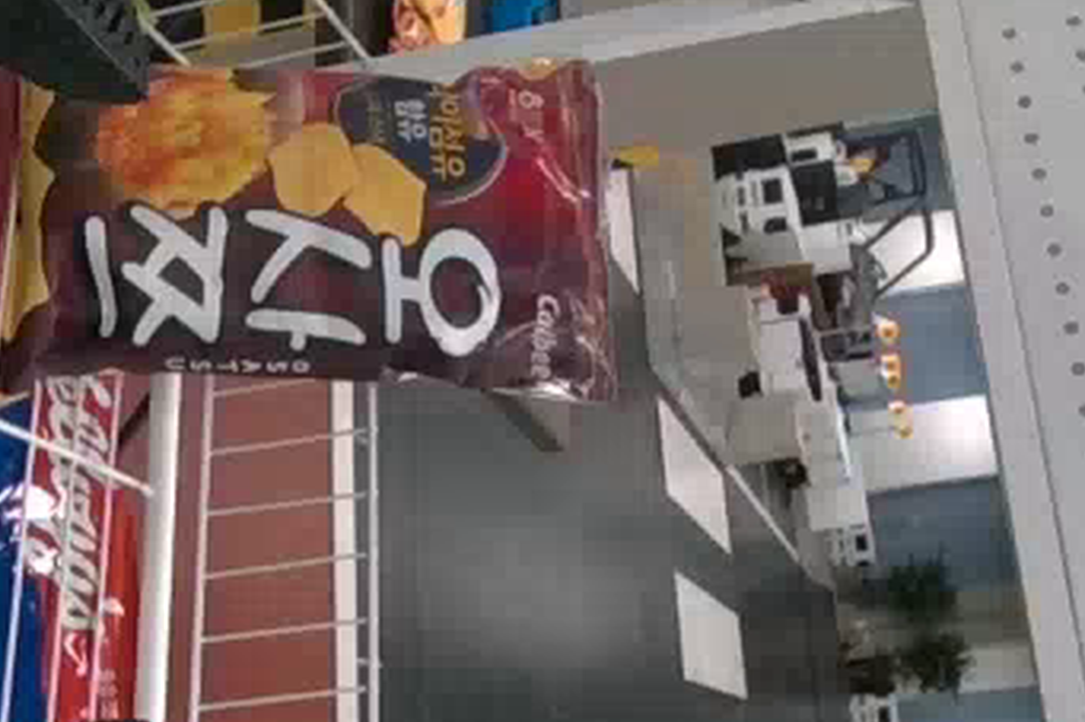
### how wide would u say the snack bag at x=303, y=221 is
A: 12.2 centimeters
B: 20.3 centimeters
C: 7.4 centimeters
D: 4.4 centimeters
A

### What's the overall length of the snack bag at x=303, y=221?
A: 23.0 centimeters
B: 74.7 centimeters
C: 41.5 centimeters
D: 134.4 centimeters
A

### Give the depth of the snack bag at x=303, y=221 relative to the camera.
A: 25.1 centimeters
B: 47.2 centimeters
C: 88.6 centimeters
B

